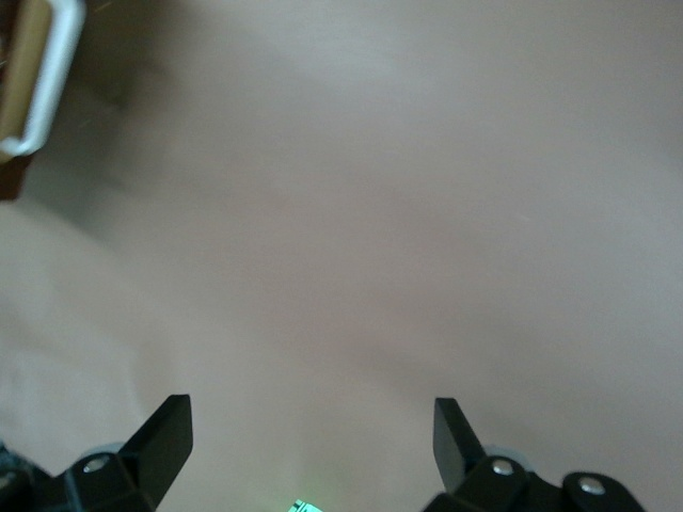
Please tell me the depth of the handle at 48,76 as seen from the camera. Approx. 17.7 in
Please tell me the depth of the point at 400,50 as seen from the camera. Approx. 18.5 in
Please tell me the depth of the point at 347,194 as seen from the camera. Approx. 20.4 in
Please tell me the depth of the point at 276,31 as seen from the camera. Approx. 19.4 in
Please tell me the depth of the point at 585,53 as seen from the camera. Approx. 17.1 in
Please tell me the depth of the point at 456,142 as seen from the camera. Approx. 18.9 in
